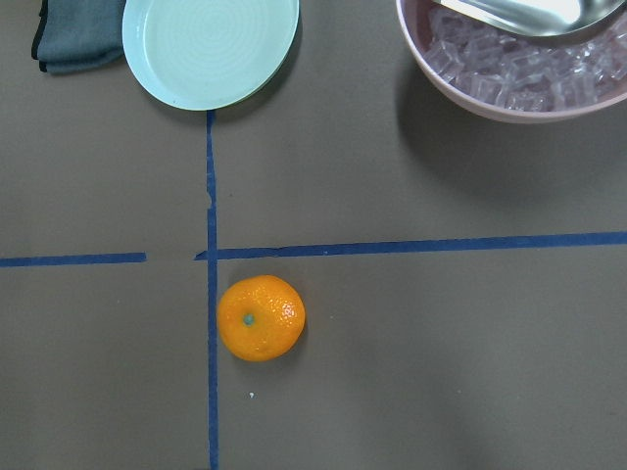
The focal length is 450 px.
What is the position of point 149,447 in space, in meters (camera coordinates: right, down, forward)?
(-0.162, 0.211, 0.444)

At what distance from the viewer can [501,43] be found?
348 mm

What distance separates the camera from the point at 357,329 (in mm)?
407

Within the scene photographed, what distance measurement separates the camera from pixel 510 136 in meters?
0.389

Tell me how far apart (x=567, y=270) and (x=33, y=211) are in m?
0.531

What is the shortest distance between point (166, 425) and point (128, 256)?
0.172 metres

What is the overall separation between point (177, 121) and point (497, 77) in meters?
0.302

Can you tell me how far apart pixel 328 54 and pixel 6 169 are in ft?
1.244

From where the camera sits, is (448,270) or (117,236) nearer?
(448,270)

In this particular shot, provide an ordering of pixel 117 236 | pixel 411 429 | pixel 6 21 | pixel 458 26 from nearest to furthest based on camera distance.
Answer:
1. pixel 458 26
2. pixel 411 429
3. pixel 117 236
4. pixel 6 21

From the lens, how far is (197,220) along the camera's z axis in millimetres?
449

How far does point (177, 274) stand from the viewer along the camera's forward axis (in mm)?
450

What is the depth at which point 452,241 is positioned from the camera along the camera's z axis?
394 mm

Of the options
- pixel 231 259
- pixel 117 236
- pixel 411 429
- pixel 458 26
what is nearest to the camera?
pixel 458 26

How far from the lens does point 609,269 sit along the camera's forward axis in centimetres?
36.5

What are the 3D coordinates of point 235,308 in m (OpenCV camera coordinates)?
(-0.066, 0.063, 0.377)

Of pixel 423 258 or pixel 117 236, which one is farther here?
pixel 117 236

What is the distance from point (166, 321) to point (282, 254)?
0.137m

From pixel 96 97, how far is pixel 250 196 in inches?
8.24

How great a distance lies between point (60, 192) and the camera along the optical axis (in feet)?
1.599

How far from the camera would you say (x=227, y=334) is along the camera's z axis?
0.379m

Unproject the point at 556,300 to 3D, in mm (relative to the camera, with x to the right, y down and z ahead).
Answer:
(199, 55, 372)

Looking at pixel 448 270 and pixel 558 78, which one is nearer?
pixel 558 78
